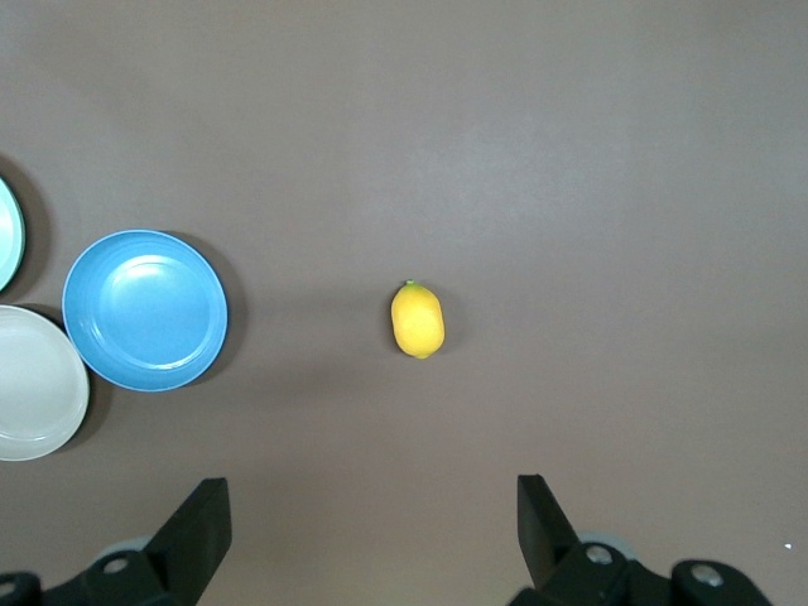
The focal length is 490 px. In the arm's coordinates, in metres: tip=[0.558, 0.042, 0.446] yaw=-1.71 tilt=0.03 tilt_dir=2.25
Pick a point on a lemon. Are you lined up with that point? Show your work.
Lemon: pixel (417, 312)
Where the gripper would land: (400, 309)
Offset right in the picture: about 0.019 m
Offset up in the picture: about -0.002 m
Picture right, in the arm's axes = (cos(yaw), sin(yaw)) = (cos(-1.71), sin(-1.71)) = (-0.139, -0.990)
Picture up, in the arm's axes = (-sin(yaw), cos(yaw)) = (0.990, -0.139)
Move = offset right * picture right + offset up * picture up = 0.019 * (-0.139, -0.990) + (-0.002) * (0.990, -0.139) = (-0.005, -0.019) m
Target = tip + move = (0.558, 0.042) + (-0.005, -0.019) = (0.553, 0.023) m
Distance to move = sqrt((-0.005)^2 + (-0.019)^2) = 0.01965 m
Lined up (within 0.02 m)? 0.01965 < 0.02, so yes
